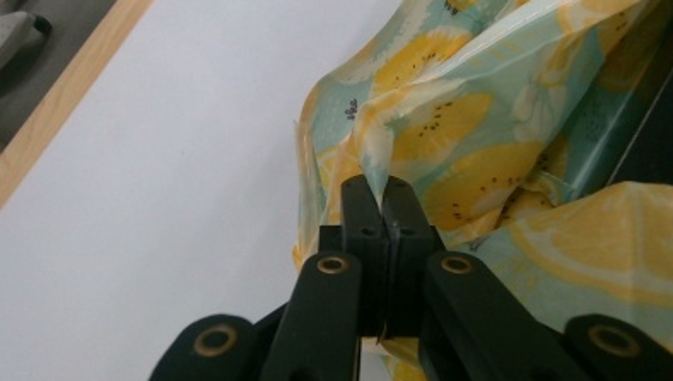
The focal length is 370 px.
The distance from the camera to the cloth at (485, 125) minus the distance to the spot at pixel (444, 366) comes out to 1.4 inches.
Checking the spot at pixel (173, 270) against the spot at pixel (210, 14), the one with less depth is the spot at pixel (173, 270).
By my estimate, the spot at pixel (178, 67) is 10.0 inches from the camera.
The spot at pixel (234, 69) has a depth from the camera of 9.3 inches.
The depth of the spot at pixel (57, 240) is 9.4 inches.
